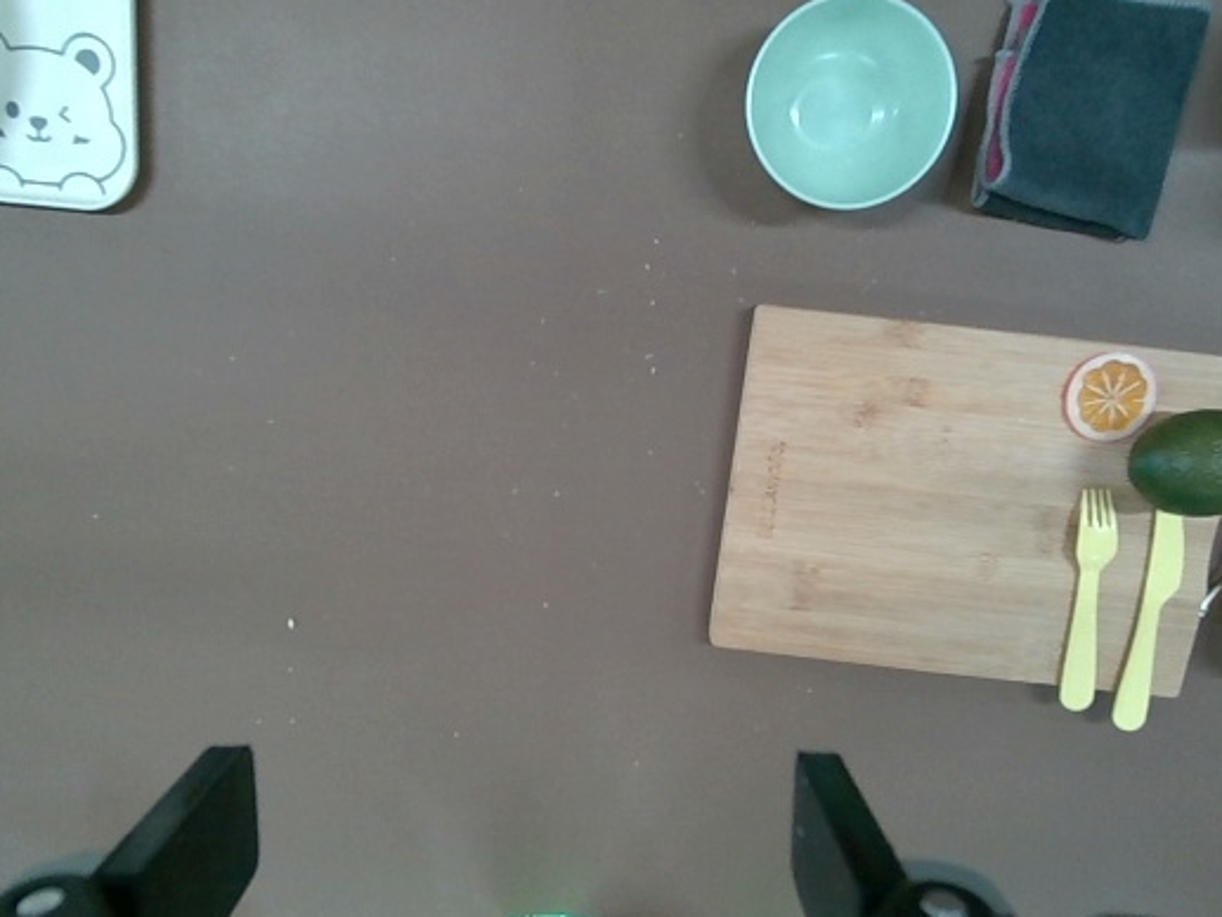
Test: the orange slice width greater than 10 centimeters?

no

